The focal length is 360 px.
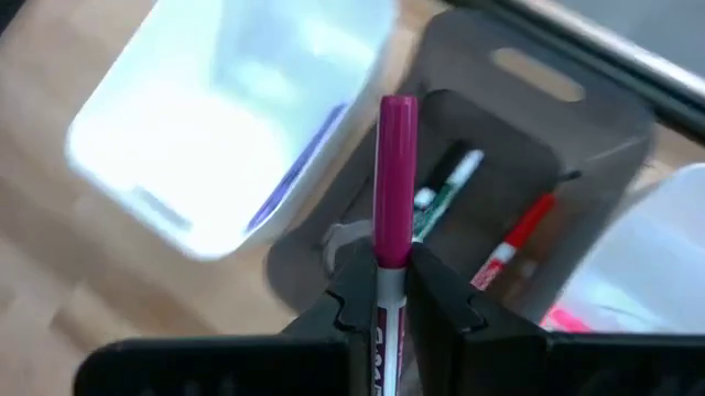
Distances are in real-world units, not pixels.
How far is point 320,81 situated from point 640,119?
21.4 centimetres

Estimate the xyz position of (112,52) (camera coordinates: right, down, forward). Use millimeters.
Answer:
(-224, -132, 321)

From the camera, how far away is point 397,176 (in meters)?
0.094

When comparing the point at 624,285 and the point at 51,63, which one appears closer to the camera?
the point at 624,285

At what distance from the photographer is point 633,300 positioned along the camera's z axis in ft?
0.786

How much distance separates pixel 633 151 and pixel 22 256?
0.463m

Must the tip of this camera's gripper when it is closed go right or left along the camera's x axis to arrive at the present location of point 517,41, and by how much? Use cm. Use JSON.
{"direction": "right", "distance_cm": 8.1}

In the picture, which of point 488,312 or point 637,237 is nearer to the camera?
point 488,312

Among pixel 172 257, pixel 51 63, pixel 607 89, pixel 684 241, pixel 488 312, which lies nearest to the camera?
pixel 488 312

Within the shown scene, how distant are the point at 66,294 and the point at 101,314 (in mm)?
38

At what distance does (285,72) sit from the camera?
0.968 ft

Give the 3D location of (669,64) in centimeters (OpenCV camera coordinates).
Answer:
(21.9, -9.4, 25.0)

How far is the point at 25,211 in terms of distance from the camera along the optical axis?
1.026 ft

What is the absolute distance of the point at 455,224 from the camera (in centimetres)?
26.3

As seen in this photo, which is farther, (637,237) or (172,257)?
(172,257)

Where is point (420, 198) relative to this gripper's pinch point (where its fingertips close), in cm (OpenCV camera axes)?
(3.5, -1.8, 15.4)

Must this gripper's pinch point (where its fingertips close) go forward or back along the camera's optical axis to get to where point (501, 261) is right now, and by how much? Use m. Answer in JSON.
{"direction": "forward", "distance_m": 0.135}

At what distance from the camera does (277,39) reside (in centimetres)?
29.7

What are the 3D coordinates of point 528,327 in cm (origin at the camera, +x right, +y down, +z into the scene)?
(2.9, 2.2, 6.0)

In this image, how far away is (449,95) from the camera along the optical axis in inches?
10.68

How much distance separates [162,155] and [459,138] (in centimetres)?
23.6

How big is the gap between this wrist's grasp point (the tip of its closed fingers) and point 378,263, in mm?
14

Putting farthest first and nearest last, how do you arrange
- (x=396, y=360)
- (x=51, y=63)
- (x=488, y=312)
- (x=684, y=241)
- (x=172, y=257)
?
(x=51, y=63) → (x=172, y=257) → (x=684, y=241) → (x=396, y=360) → (x=488, y=312)

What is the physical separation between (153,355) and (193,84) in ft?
0.972

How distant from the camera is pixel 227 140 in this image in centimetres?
29.5

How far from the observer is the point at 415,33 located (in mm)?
287

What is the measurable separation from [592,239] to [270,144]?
0.231 metres
